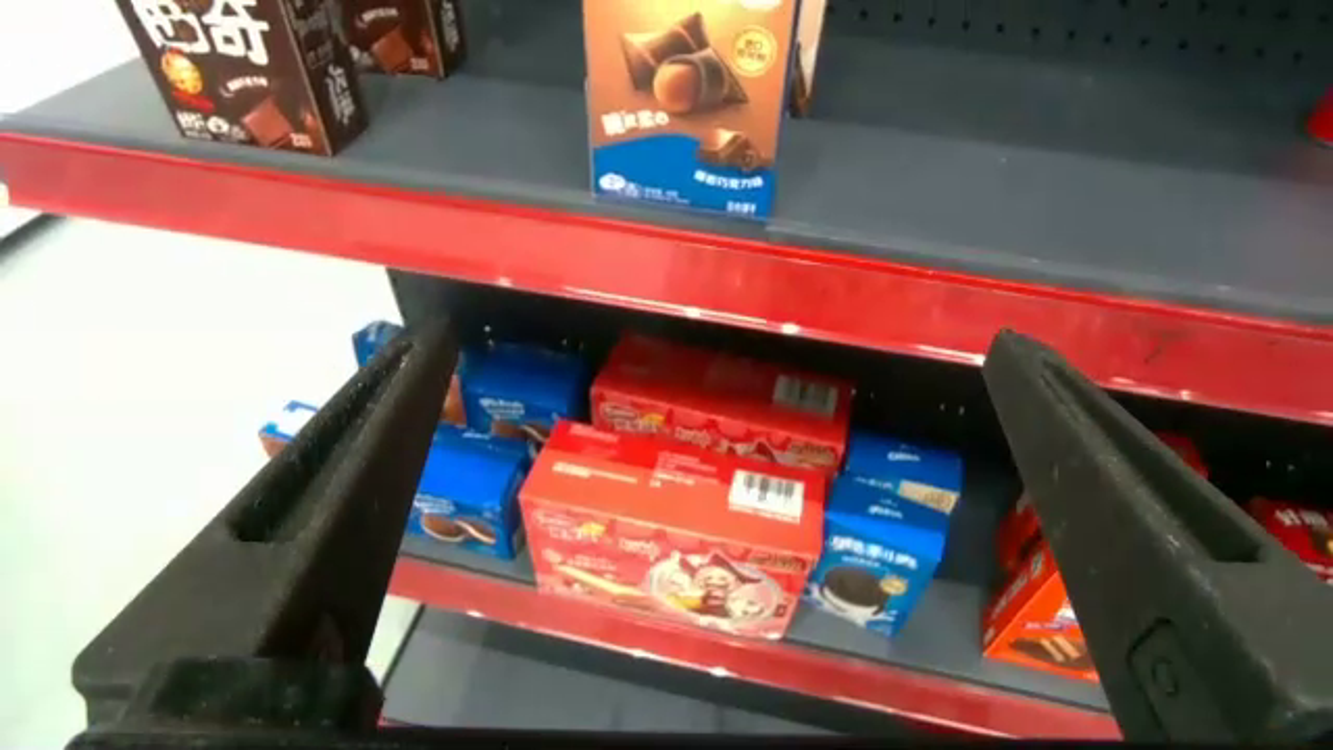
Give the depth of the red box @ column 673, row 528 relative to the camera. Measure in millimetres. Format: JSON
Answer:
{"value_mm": 518}
